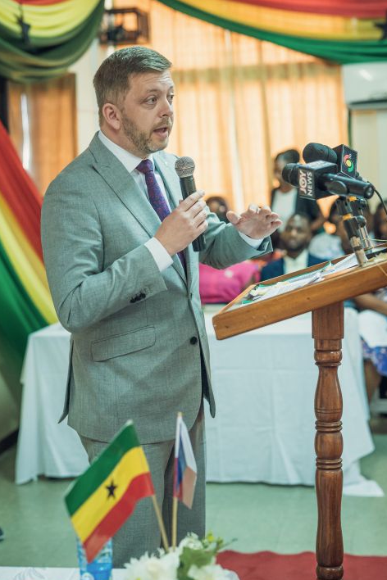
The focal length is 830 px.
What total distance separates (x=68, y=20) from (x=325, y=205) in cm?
213

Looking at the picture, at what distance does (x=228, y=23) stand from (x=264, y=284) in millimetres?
3846

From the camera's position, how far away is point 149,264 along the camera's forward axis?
71.3 inches

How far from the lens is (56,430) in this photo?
3.86 meters

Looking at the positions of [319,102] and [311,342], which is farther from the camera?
[319,102]

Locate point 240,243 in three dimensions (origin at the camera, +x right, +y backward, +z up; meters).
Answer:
(0.12, -2.08, 0.12)

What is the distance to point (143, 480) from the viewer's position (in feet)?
4.56

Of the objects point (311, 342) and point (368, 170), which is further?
point (368, 170)

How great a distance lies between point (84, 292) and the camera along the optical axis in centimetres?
180

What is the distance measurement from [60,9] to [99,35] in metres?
1.20

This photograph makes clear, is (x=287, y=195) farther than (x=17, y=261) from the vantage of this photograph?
Yes

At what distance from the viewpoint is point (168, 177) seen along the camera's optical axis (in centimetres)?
209

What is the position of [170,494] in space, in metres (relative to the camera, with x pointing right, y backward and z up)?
(-0.06, -2.04, -0.50)

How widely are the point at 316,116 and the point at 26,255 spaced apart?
2.47 metres

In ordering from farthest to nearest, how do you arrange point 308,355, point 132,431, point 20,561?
point 308,355 → point 20,561 → point 132,431

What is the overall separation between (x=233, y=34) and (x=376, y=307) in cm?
240

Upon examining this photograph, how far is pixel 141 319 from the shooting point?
1.94 meters

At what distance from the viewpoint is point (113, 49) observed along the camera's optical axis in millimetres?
5965

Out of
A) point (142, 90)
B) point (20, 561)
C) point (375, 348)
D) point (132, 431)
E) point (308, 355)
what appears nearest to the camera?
point (132, 431)

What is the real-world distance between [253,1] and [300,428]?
300 cm

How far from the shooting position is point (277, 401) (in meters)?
3.62

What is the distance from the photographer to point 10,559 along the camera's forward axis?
9.99ft

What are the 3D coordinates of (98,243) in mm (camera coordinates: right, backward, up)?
(-212, -1876, 104)
